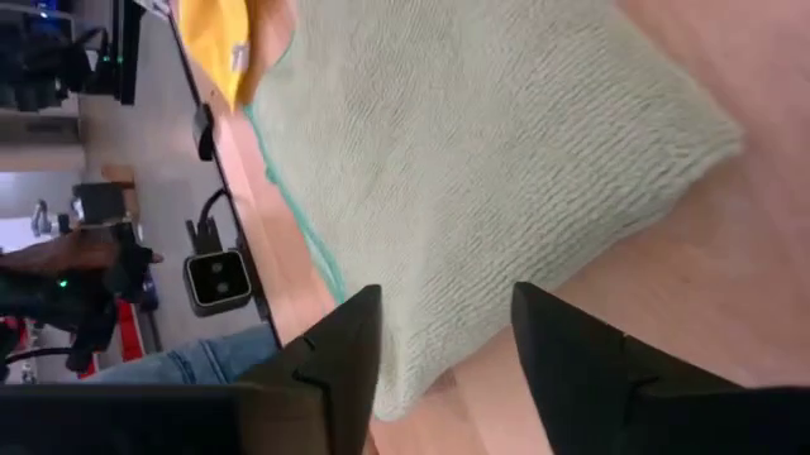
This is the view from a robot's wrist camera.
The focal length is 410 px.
Can you confirm the towel at (487,132) lies to the right of the end effector?

Yep

How far in front of the end effector tip, along its axis, is the towel at (487,132)? Roughly is fine. Use a full sentence.

For the fingertips to be even with the towel at (487,132), the arm must advance 6 cm.

How far vertically does the towel at (487,132) sit from the gripper's forward line, in the gripper's own frame? Roughly is fine. Use a full sentence.

According to the wrist camera, the towel at (487,132) sits relative to the claw's center line at 4 cm up.

